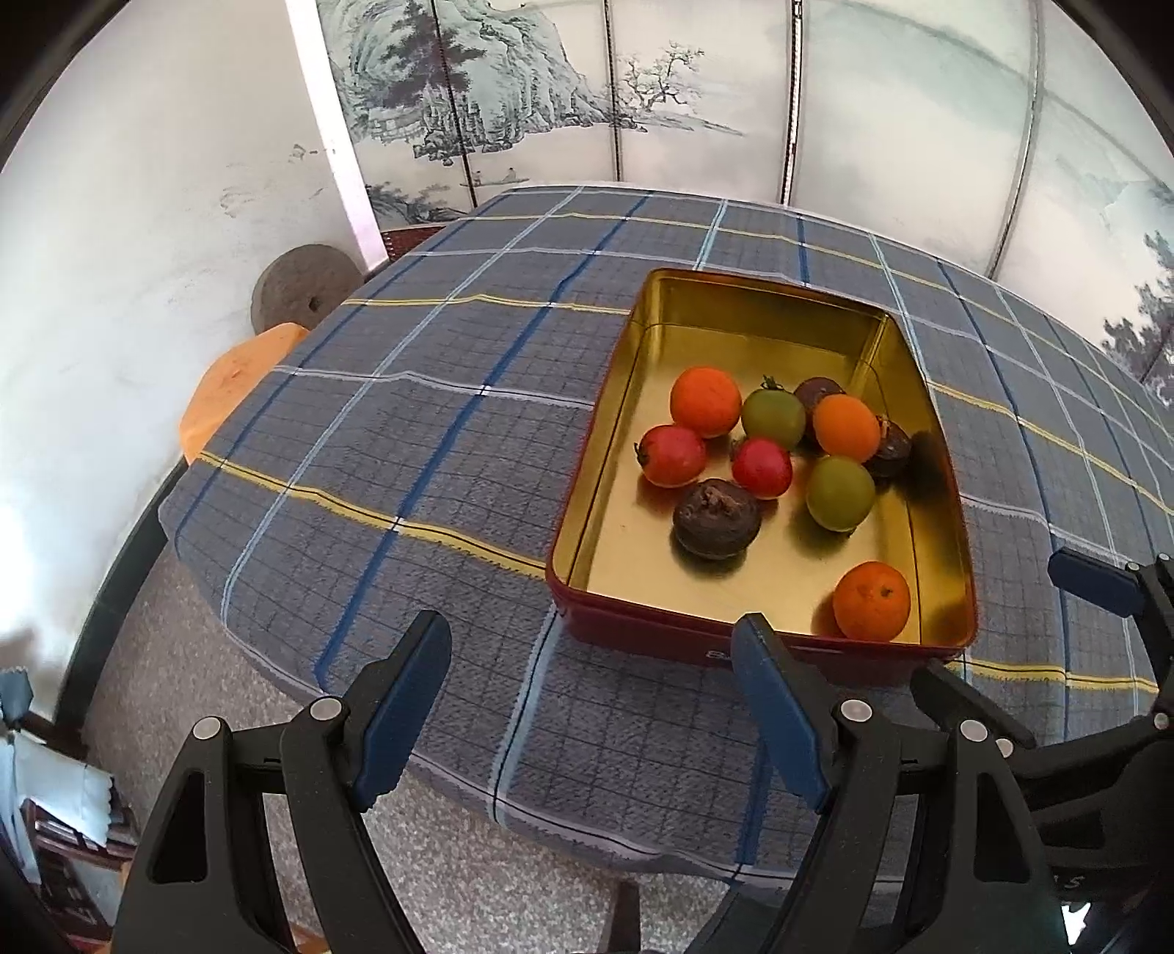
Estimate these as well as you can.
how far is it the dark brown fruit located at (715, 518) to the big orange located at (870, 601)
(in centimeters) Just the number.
7.8
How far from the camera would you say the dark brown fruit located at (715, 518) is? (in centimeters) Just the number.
19.1
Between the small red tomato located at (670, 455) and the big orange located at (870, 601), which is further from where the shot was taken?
small red tomato
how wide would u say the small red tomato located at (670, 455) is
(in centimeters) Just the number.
3.4
